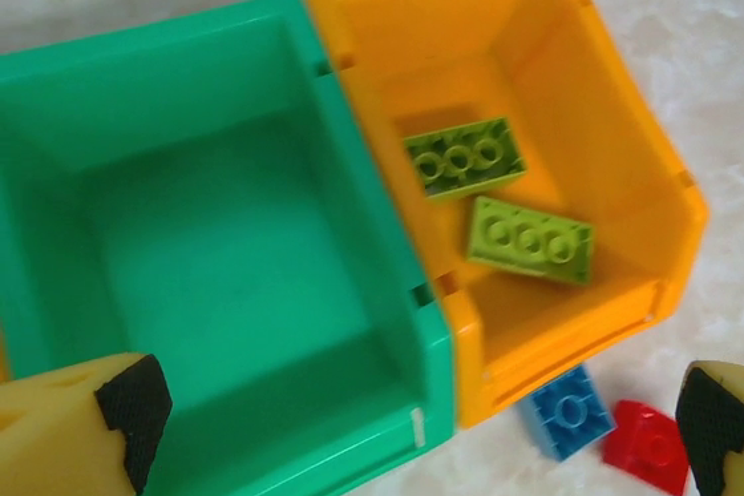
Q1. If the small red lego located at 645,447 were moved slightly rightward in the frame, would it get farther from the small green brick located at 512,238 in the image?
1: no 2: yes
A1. 2

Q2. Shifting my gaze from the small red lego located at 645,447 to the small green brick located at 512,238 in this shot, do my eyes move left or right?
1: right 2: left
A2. 2

